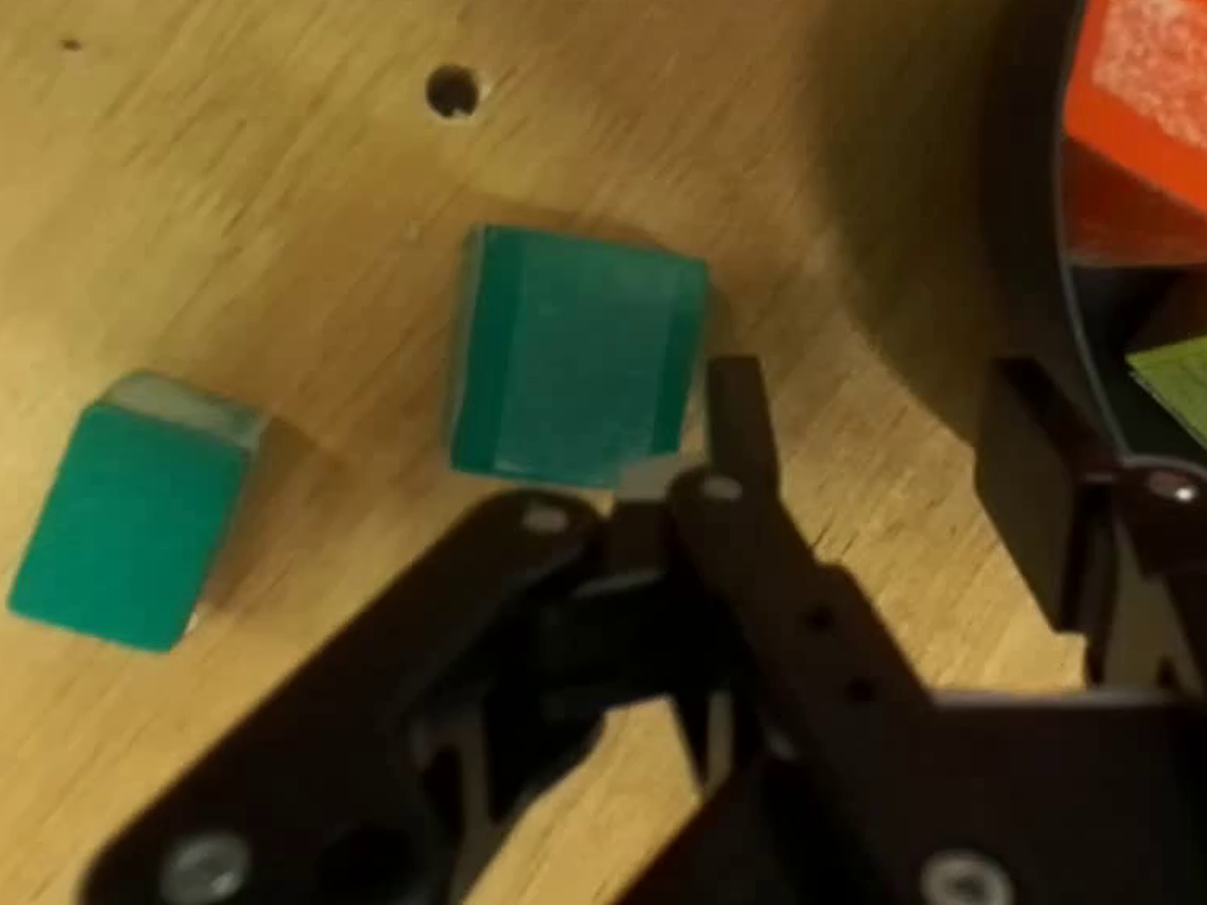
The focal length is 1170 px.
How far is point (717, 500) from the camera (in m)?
0.122
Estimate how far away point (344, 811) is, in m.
0.082
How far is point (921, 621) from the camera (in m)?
0.243
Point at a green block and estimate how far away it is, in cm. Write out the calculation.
Pixel: (159, 454)
Endpoints: (90, 633), (186, 387)
Apparent size = sqrt((186 - 90)^2 + (633 - 387)^2) = 264 px
Real size: about 4.0 cm
Depth = focal length * real size / apparent size = 1170 * 4.0 / 264 = 17.7 cm
